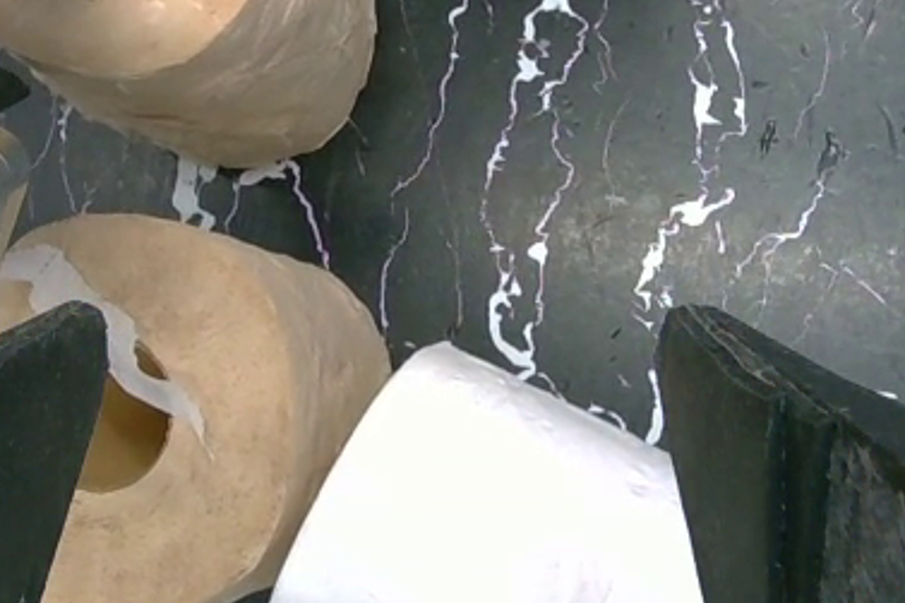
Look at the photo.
**Question:** To get the tan roll near x=202, y=25 centred in the shot as soon as possible, should the camera turn left or right?
**Answer:** Left

**Question:** Would turning the camera right swing it toward or away from the tan roll near x=202, y=25?
**Answer:** Away from

**Question:** After applying np.flipud to the image, which would appear lower, the tan roll near x=202, y=25 or the plain white roll near x=486, y=601?
**Answer:** The tan roll

